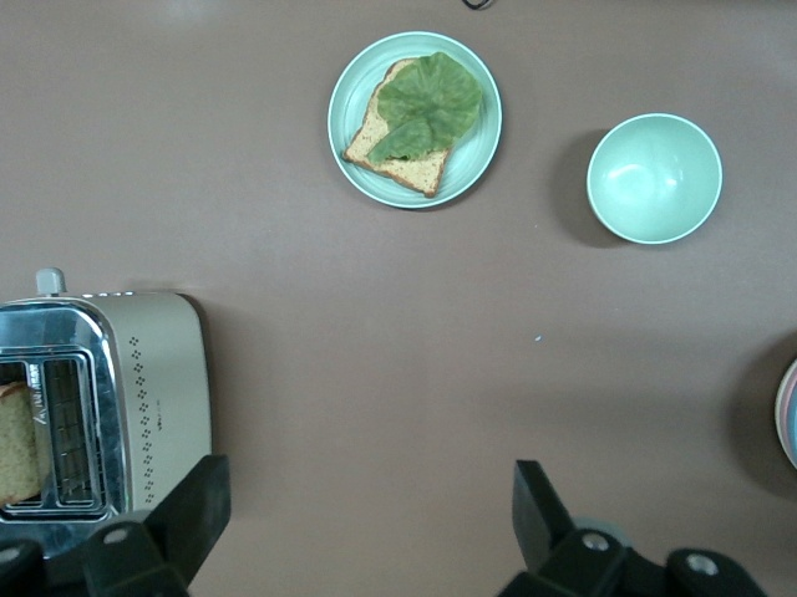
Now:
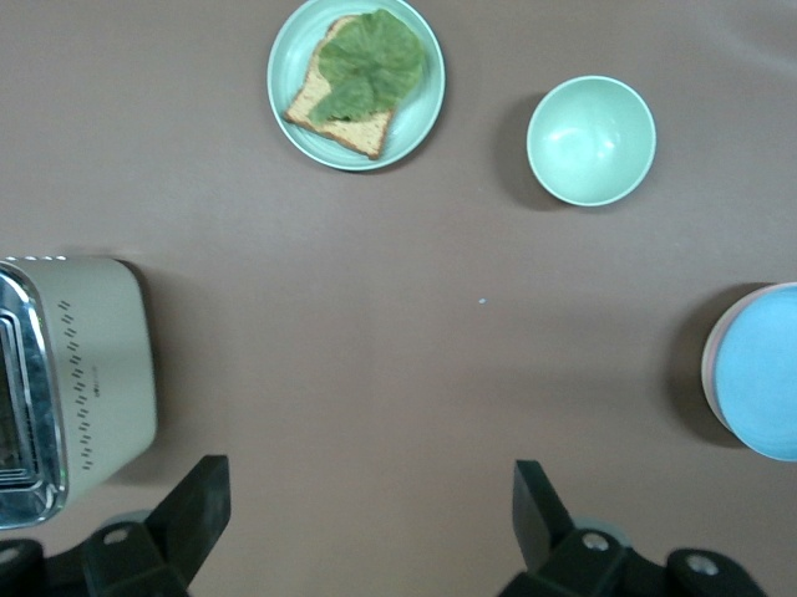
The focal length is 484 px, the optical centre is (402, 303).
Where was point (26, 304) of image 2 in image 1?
[101, 340]
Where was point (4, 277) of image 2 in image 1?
[81, 315]
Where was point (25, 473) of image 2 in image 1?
[93, 504]
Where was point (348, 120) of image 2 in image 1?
[405, 159]
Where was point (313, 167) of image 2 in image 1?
[369, 204]
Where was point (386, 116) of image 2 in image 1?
[443, 155]
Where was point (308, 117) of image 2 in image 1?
[366, 157]
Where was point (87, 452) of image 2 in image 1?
[150, 485]
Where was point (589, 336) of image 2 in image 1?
[651, 377]
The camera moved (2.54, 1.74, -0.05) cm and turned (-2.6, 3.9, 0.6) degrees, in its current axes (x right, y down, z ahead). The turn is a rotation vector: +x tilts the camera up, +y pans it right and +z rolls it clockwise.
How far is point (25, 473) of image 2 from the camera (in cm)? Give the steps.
In image 1: (93, 504)
Lens distortion: small
Without the rotation = (93, 504) rotated by (2.6, -3.9, -0.6) degrees = (53, 491)
Disparity in x = 53 - 25 = 28 px
Pixels from centre = 53 - 402 = -349 px
Depth = (focal length * move right - pixels from centre * move ahead) / disparity = (484 * 2.54 - (-349) * (-0.05)) / 28 = (1229.36 - 17.45) / 28 = 1211.91 / 28 = 43.3 cm
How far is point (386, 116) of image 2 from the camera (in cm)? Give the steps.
In image 1: (443, 155)
Lens distortion: small
Without the rotation = (443, 155) rotated by (2.6, -3.9, -0.6) degrees = (409, 131)
Disparity in x = 409 - 386 = 23 px
Pixels from centre = 409 - 402 = 7 px
Depth = (focal length * move right - pixels from centre * move ahead) / disparity = (484 * 2.54 - 7 * (-0.05)) / 23 = (1229.36 - (-0.35)) / 23 = 1229.71 / 23 = 53.5 cm
